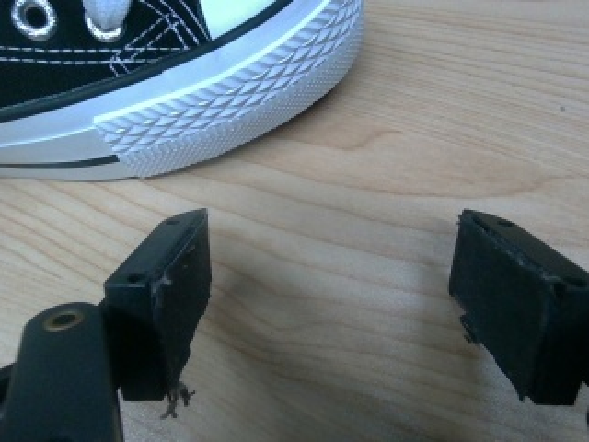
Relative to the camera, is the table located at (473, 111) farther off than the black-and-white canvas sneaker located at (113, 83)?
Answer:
Yes.
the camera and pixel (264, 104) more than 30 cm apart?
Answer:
No.
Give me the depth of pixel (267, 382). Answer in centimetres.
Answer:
Estimated at 9.8 cm.
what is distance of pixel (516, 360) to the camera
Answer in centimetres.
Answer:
Roughly 7.0 cm from the viewpoint.
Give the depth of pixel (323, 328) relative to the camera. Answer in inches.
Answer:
I'd estimate 4.1 in.
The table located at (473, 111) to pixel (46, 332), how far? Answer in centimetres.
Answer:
About 14.0 cm.
